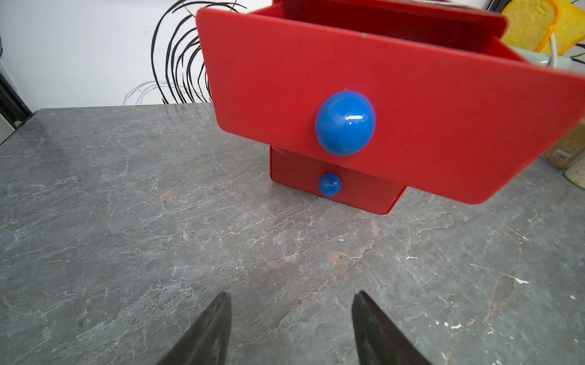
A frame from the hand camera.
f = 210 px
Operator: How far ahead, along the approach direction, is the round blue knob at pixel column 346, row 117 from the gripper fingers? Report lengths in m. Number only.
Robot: 0.037
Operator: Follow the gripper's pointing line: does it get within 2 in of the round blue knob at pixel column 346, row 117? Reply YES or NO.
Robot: NO
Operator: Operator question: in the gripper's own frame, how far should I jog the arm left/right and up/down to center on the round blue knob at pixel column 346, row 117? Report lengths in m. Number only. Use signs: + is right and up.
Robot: [0.026, 0.071]
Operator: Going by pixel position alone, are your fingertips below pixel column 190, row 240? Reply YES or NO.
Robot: YES
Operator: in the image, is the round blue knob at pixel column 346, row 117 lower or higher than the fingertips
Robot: higher
